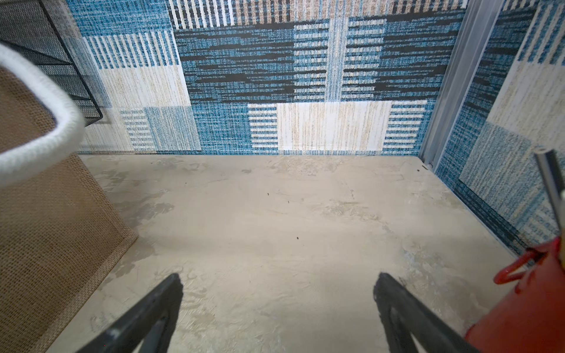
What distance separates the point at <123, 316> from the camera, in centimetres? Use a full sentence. The point at <123, 316> sits 6.8 cm from the camera.
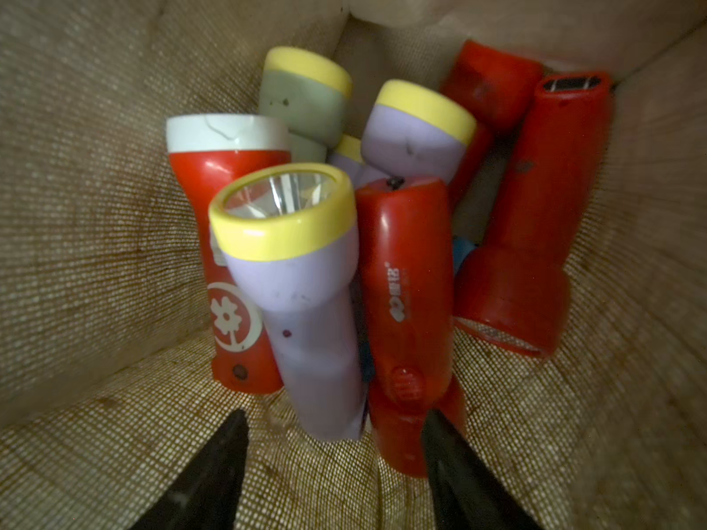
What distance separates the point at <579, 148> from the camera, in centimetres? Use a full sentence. The point at <579, 148> sits 13.5 cm from the camera.
